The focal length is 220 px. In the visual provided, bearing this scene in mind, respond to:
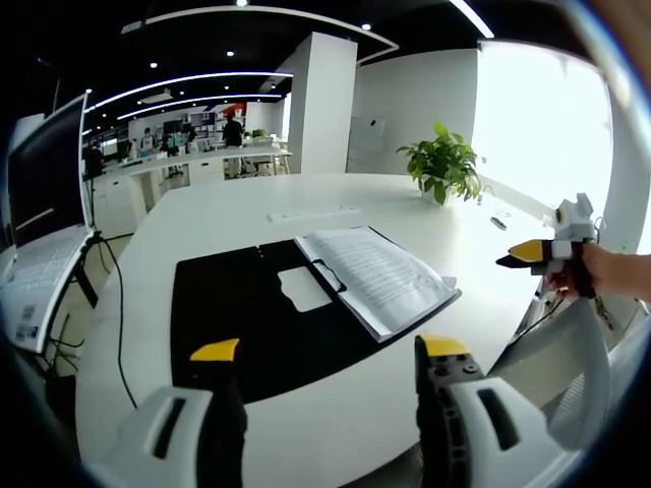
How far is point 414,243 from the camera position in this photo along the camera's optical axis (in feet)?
1.742

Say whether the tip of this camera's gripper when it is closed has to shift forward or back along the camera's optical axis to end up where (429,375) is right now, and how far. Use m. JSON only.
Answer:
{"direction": "back", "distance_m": 0.051}

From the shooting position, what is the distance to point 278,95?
5.637 meters

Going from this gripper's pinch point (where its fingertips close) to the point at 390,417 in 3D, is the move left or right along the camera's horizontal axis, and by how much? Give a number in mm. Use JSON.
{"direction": "right", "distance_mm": 64}

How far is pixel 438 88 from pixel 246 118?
18.778ft

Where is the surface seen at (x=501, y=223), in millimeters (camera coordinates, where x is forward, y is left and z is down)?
(755, -812, -96)

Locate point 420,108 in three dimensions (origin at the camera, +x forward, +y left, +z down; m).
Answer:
(2.397, -1.316, -1.927)

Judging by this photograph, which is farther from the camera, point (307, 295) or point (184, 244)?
point (184, 244)

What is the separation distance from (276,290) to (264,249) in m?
0.134

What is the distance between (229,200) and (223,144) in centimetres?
413.2

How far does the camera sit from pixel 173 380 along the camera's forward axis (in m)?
0.169

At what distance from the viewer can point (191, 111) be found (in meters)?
4.688

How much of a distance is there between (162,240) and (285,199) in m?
0.446

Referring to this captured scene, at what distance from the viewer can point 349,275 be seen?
1.229 ft

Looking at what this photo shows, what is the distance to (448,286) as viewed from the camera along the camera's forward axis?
346 mm

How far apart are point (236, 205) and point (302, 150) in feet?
7.771

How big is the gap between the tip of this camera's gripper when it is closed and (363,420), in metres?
0.143

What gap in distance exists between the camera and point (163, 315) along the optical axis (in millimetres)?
252

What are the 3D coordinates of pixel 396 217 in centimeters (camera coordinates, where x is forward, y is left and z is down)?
(68.9, -22.8, -8.9)

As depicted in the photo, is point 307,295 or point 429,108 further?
point 429,108

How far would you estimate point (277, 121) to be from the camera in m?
6.034

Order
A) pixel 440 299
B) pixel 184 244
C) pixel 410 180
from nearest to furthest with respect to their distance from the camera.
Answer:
pixel 440 299 → pixel 184 244 → pixel 410 180

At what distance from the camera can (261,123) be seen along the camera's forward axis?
228.05 inches

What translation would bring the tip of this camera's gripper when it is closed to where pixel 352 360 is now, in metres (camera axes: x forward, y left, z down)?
(0.123, -0.027, 0.088)

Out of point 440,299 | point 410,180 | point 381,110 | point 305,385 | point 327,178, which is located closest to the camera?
point 305,385

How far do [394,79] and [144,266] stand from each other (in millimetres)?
3873

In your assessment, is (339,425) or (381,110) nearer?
(339,425)
